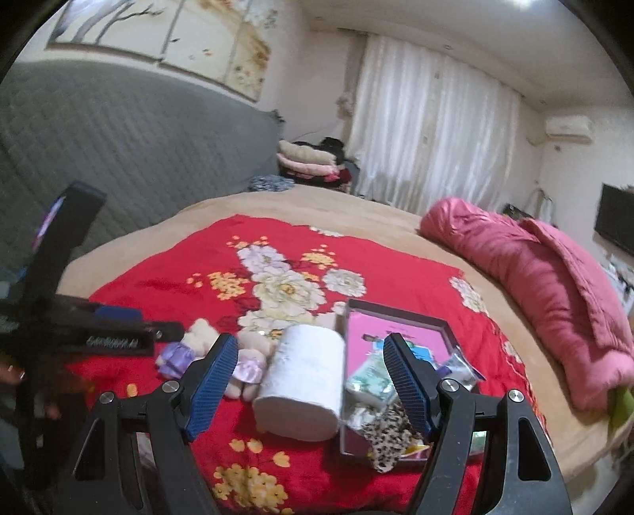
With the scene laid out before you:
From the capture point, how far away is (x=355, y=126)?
2443 mm

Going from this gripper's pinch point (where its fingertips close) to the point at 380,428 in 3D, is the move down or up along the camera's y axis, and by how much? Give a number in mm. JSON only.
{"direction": "down", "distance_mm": 114}

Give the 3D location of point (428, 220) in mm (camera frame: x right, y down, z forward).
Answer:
(611, -269, 1178)

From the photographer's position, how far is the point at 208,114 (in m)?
0.90

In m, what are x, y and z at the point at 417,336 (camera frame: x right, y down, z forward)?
(0.204, 0.127, 0.434)

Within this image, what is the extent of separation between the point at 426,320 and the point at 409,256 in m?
0.40

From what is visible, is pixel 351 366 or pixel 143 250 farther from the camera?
pixel 143 250

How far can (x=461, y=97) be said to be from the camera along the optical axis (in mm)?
2016

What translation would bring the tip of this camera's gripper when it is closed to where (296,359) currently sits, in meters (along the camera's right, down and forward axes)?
(-0.018, 0.059, 0.123)

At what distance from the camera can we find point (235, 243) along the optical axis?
2.189 ft

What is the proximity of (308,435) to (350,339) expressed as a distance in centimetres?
19.5

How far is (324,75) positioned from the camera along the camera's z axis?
2282 millimetres

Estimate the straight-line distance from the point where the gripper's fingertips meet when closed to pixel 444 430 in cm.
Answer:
8.6

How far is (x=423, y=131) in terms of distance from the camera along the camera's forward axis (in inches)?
92.43

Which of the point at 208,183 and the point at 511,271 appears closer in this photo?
the point at 511,271

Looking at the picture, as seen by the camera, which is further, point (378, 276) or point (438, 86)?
point (438, 86)

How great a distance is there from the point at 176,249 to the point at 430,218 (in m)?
1.16

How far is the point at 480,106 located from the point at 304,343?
3471 millimetres

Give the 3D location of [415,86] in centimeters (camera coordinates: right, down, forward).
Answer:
(122.3, -220.5, 210.3)

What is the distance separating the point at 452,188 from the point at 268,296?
9.781ft

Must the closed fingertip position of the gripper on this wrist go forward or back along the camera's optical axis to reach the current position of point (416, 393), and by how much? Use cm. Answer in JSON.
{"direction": "back", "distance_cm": 5.5}

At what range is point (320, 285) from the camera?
568 mm

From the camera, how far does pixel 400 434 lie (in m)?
0.19

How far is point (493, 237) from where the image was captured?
0.87 metres

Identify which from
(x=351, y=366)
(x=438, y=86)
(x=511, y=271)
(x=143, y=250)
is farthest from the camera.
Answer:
(x=438, y=86)

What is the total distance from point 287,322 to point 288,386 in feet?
0.65

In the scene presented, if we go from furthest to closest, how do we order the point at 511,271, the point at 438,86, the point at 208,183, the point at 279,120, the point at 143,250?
the point at 438,86, the point at 279,120, the point at 208,183, the point at 511,271, the point at 143,250
